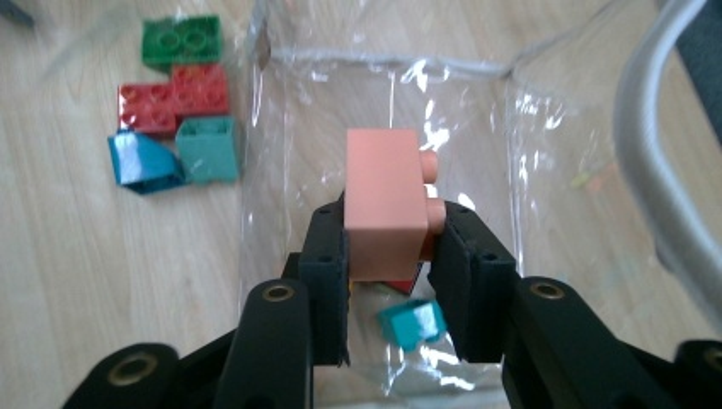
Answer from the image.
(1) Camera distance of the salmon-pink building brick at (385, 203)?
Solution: The range from the camera to the salmon-pink building brick at (385, 203) is 8.8 cm.
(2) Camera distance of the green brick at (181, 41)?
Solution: The range from the camera to the green brick at (181, 41) is 23.1 cm.
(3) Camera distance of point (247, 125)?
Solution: The range from the camera to point (247, 125) is 25.2 cm.
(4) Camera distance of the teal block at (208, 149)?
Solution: The range from the camera to the teal block at (208, 149) is 21.9 cm.
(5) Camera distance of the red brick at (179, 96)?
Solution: The range from the camera to the red brick at (179, 96) is 22.5 cm.
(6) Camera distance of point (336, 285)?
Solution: The range from the camera to point (336, 285) is 7.3 cm.
